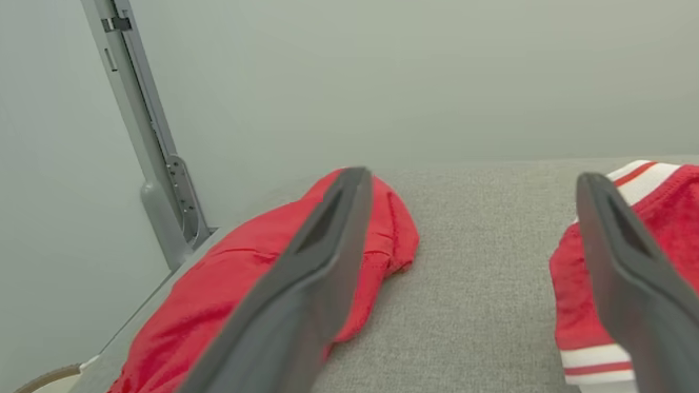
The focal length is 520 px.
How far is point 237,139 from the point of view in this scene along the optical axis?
0.993m

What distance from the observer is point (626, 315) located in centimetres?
7.6

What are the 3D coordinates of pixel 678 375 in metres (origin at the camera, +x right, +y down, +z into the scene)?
(0.043, 0.024, 0.061)

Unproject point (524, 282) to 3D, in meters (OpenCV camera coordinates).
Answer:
(0.115, 0.058, 0.330)

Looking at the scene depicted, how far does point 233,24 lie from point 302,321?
0.883 m

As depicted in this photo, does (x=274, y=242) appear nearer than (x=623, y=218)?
No

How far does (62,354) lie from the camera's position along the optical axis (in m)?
0.770

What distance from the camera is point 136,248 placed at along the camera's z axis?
0.903 m

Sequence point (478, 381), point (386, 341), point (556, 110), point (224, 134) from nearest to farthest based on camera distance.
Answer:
point (478, 381) < point (386, 341) < point (556, 110) < point (224, 134)

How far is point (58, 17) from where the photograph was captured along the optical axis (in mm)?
749

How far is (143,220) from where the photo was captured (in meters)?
0.921

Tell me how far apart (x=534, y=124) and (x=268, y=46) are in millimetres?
464

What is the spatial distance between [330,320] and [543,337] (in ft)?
0.786

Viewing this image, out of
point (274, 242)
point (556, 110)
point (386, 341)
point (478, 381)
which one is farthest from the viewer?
point (556, 110)

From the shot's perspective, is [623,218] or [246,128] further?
[246,128]

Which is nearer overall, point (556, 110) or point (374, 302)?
point (374, 302)

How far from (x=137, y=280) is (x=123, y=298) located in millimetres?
39

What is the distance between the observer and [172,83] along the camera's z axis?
0.972m

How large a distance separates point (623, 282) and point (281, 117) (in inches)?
35.39

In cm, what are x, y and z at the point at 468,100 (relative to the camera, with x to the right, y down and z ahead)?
(19.7, -15.9, 83.5)

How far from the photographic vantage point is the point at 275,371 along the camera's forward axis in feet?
0.236

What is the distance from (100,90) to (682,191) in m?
0.812

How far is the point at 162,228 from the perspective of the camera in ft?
3.117
